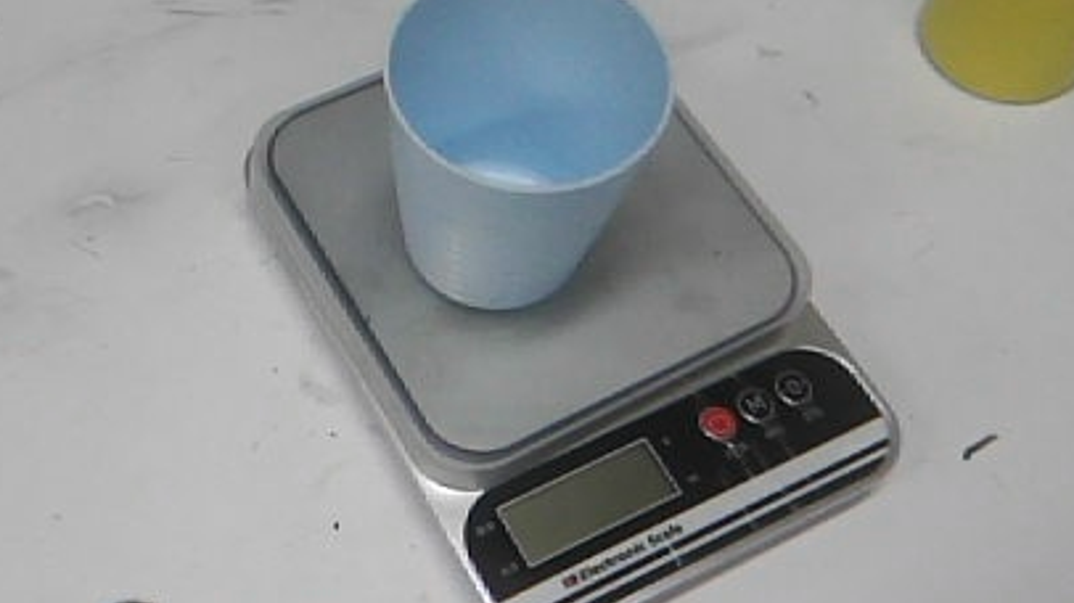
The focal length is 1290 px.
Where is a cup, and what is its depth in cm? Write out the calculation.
Pixel: (527, 78)
Edge pixels: (390, 57), (620, 197)
Size in pixels = √((620 − 390)² + (197 − 57)²) = 269 px
Actual size ≈ 7.2 cm
Depth = focal length × actual size / size in pixels = 1290 × 7.2 / 269 = 34.5 cm
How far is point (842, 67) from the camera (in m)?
0.503
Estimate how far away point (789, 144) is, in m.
0.485
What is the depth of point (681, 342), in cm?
40.3
